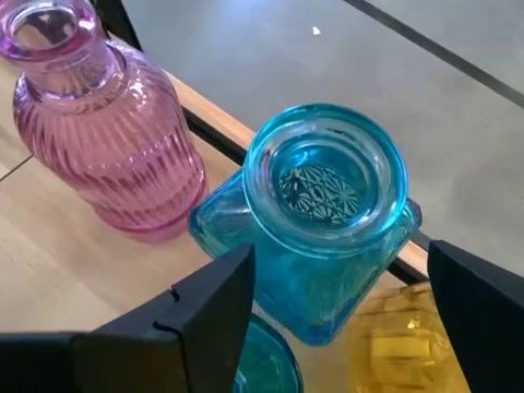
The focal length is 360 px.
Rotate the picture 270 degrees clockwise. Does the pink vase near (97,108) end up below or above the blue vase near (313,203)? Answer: below
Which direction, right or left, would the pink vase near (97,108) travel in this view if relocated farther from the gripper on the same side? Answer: left
